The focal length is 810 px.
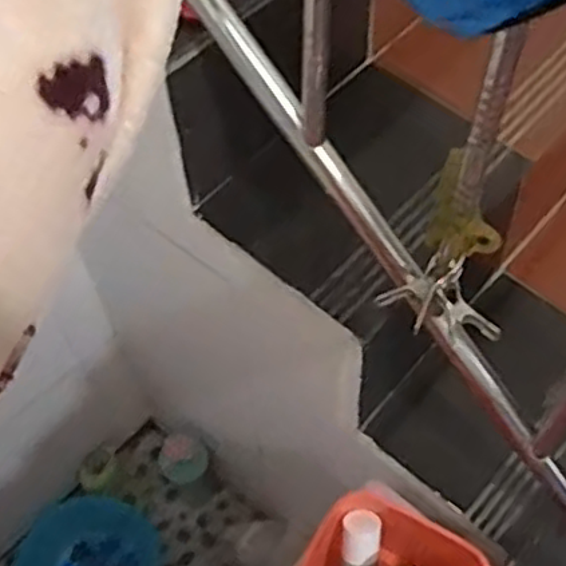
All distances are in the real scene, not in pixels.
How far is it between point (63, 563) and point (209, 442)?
0.360 m

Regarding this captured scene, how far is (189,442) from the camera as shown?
146.0 centimetres

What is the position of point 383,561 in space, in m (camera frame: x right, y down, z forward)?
(0.095, 0.262, 0.754)

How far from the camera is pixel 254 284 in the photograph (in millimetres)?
1340

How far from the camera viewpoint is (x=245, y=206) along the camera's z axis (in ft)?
3.178

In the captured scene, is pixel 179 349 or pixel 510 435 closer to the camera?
pixel 510 435

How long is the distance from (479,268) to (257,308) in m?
0.449

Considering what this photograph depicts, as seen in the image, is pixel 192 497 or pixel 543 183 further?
pixel 192 497

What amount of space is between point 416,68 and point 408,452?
1.782 ft

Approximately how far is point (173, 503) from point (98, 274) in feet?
1.736

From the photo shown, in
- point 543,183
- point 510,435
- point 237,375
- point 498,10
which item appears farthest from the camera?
point 237,375

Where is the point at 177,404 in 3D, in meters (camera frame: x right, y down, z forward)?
(-0.188, 0.219, 1.463)

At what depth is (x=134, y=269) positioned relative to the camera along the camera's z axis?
134.0cm

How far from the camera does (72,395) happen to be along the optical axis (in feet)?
4.618

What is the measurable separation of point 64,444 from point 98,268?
1.142 feet

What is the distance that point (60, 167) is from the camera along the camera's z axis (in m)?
0.193

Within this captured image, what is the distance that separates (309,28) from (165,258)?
793 mm

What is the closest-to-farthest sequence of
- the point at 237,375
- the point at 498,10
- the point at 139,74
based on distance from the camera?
the point at 139,74 → the point at 498,10 → the point at 237,375

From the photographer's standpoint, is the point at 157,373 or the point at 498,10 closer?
the point at 498,10

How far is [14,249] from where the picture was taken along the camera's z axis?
18.6cm

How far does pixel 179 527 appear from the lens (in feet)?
5.128

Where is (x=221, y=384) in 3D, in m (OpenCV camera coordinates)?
(-0.106, 0.178, 1.420)

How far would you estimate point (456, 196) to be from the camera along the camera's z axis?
0.583 metres
